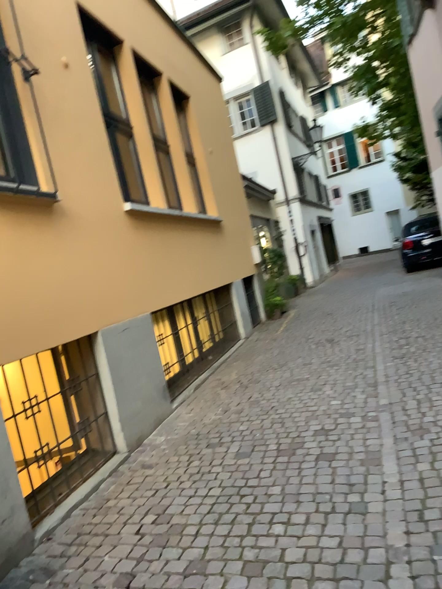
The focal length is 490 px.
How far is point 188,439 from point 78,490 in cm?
99

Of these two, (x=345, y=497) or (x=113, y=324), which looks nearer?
(x=345, y=497)

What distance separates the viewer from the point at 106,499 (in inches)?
126

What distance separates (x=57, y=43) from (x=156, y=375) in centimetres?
313

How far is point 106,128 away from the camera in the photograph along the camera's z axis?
4.85 metres

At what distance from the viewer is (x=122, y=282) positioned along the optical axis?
4.51 meters

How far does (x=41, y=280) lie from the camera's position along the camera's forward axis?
3.37 metres

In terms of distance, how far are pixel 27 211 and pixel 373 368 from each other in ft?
11.4

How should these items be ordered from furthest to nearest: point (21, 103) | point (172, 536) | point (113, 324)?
point (113, 324)
point (21, 103)
point (172, 536)

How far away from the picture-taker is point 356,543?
7.41 feet

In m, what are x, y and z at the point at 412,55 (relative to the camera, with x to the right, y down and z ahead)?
(0.81, -0.99, 2.08)

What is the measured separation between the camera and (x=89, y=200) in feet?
13.9

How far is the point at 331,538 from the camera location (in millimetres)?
2328

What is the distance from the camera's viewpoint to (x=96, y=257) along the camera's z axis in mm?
4164

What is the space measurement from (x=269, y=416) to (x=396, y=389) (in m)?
1.10

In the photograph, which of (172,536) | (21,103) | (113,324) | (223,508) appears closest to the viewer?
(172,536)

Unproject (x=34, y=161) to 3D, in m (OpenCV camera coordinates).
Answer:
(-1.36, -0.93, 3.60)

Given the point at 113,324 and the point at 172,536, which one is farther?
the point at 113,324

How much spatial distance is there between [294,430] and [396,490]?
1190 mm

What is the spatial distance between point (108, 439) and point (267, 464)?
1413mm

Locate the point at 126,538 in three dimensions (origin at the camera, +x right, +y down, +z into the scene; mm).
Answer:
(-507, 1362, 2678)

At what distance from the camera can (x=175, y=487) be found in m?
3.18
